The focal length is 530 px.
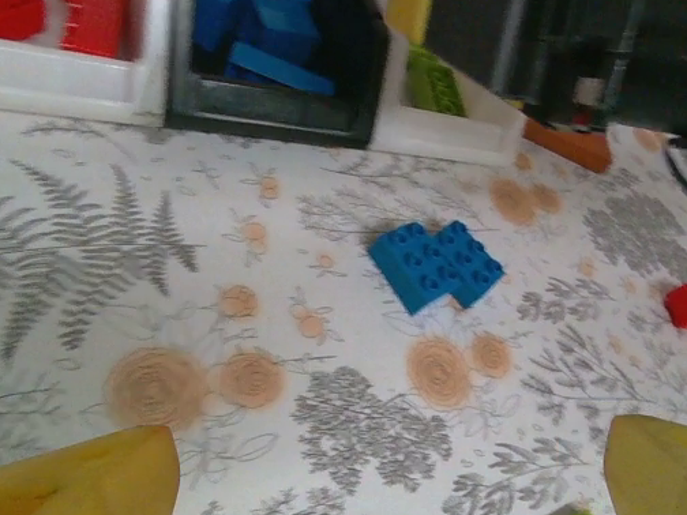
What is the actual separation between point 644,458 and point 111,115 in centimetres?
26.0

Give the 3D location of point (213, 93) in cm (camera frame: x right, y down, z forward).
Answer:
(-6.6, -8.4, 27.6)

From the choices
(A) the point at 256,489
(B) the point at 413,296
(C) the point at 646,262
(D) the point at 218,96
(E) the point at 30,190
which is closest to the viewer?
(A) the point at 256,489

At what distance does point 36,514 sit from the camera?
6.7cm

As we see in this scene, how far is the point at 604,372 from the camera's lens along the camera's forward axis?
0.350m

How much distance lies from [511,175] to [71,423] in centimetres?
34.8

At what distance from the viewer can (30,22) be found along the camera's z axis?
11.10 inches

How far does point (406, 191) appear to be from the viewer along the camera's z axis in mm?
362

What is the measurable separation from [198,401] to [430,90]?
0.902 feet

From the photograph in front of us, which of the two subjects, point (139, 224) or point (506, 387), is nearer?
point (139, 224)

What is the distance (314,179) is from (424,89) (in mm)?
129

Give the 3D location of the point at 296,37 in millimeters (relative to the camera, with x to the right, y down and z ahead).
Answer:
(-30, -142, 344)

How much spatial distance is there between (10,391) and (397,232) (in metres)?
0.195

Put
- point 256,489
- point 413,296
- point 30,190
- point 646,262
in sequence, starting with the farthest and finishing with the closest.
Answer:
point 646,262, point 413,296, point 30,190, point 256,489

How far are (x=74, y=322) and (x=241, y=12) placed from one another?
22.3 centimetres

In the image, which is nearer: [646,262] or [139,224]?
[139,224]

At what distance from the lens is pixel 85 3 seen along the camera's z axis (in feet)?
0.932

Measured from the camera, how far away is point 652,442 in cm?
7.5

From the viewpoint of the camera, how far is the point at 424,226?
35.1 centimetres

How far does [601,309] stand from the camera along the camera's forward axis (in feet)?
1.257

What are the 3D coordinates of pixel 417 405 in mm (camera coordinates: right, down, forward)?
(39, 78, 279)

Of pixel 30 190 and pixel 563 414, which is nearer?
pixel 30 190

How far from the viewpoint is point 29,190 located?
254 mm
